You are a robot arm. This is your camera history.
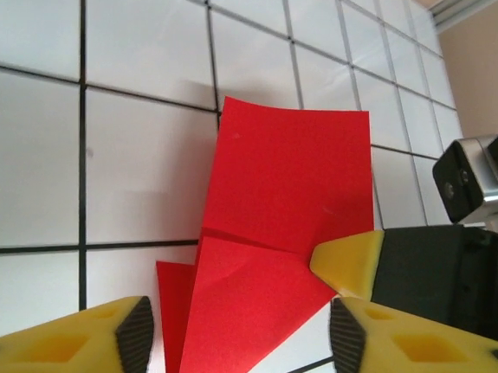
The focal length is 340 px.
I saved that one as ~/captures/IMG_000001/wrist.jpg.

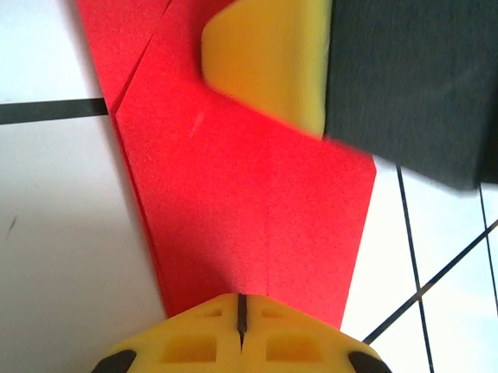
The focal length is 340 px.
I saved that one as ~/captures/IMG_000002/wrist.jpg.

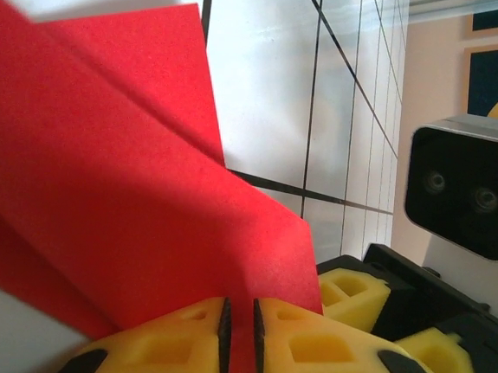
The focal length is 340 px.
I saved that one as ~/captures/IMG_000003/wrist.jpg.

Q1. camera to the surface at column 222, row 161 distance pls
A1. 4.1 in

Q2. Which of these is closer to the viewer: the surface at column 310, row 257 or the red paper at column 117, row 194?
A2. the red paper at column 117, row 194

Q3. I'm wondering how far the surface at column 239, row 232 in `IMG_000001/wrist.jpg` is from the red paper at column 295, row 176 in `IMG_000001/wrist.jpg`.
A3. 1.9 in

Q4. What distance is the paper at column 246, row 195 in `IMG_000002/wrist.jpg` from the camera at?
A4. 4.0 in

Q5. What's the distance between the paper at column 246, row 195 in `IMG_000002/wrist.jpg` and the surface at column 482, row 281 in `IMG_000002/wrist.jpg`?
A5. 7.7 in

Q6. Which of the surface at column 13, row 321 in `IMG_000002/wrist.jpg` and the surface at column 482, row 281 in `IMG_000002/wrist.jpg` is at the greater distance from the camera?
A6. the surface at column 482, row 281 in `IMG_000002/wrist.jpg`

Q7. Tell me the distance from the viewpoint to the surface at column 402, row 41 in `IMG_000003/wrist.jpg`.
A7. 22.8 in

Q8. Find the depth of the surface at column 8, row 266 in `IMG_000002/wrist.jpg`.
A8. 2.5 in

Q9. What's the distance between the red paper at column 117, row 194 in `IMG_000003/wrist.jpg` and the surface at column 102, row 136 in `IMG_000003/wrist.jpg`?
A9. 0.5 in

